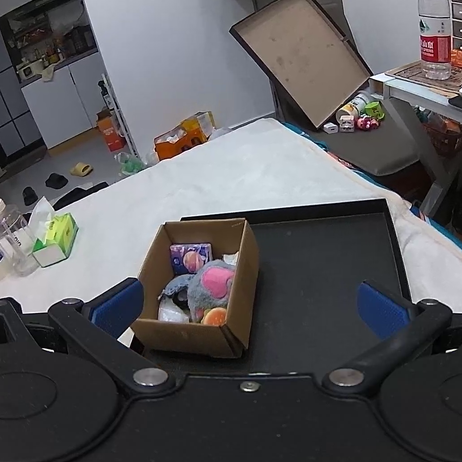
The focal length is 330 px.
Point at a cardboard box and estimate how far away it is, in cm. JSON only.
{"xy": [229, 237], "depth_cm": 55.9}
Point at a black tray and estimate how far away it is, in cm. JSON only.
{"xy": [318, 252], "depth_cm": 57.9}
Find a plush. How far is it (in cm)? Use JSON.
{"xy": [209, 288], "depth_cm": 46.8}
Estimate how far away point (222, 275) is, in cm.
48.3
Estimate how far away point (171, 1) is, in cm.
154.0
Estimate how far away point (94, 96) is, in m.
2.63
